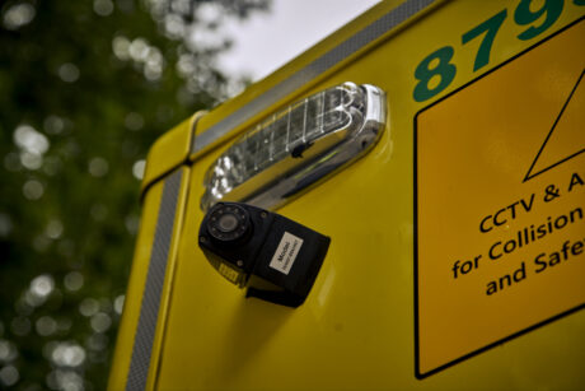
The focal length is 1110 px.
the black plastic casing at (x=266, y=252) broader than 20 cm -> No
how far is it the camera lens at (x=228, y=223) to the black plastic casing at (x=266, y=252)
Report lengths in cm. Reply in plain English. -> Between the camera lens at (x=228, y=223) and the black plastic casing at (x=266, y=252), the distance is 4.7 cm.
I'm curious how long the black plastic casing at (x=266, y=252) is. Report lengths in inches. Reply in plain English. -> The longest side of the black plastic casing at (x=266, y=252) is approximately 4.7 in.
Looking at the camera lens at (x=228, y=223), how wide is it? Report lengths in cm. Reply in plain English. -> The real-world width of the camera lens at (x=228, y=223) is close to 3.9 cm.
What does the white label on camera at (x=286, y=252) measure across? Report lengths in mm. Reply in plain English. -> The width across the white label on camera at (x=286, y=252) works out to 21 mm.
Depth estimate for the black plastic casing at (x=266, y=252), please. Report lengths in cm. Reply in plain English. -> The black plastic casing at (x=266, y=252) appears at a camera distance of 106.5 cm.
